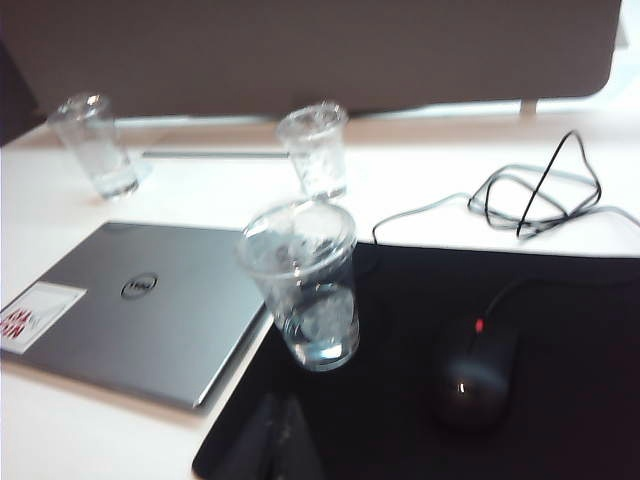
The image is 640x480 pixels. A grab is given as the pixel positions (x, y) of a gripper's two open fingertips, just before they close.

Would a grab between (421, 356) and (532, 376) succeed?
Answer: Yes

